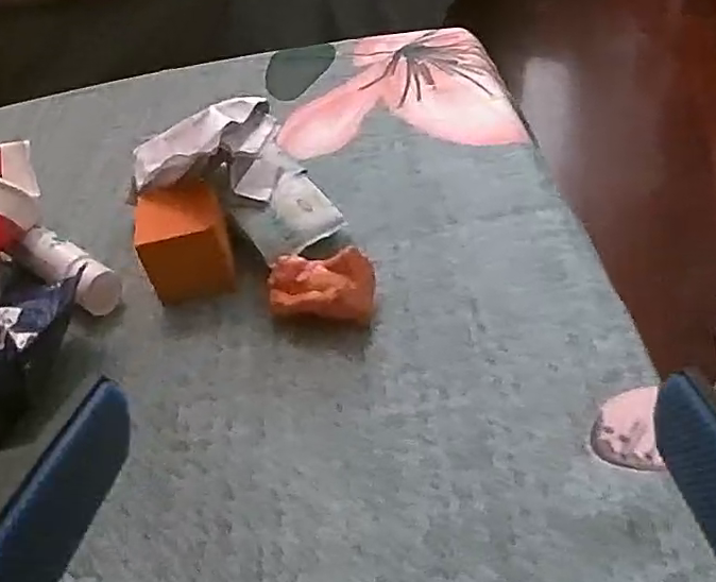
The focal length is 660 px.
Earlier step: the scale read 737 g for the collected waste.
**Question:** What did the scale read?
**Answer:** 737 g

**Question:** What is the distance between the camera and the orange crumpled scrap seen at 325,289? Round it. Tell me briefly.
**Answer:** Estimated at 25 centimetres.

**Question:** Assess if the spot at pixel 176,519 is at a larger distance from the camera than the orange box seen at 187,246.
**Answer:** no

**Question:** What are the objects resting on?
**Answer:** A table with a floral cloth

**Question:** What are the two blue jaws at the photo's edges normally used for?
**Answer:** Gripping objects

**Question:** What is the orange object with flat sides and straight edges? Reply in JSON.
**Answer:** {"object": "box"}

